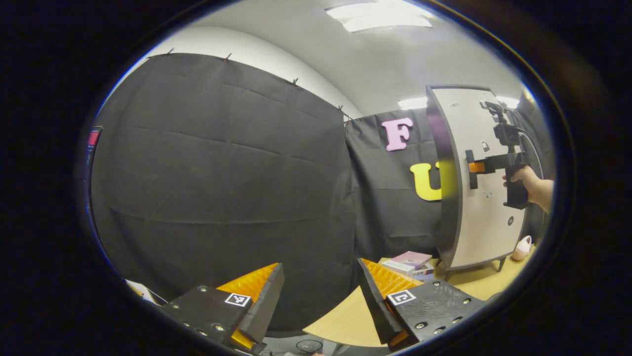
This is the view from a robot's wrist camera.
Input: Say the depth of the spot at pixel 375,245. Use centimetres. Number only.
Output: 105.5
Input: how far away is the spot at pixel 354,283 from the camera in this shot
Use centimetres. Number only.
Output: 102.3
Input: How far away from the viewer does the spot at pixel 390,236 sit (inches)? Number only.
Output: 39.9
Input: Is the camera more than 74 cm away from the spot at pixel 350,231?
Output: Yes
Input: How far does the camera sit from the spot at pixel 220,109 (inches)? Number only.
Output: 24.1
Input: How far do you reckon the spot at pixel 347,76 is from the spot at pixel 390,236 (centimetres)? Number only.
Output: 288.5
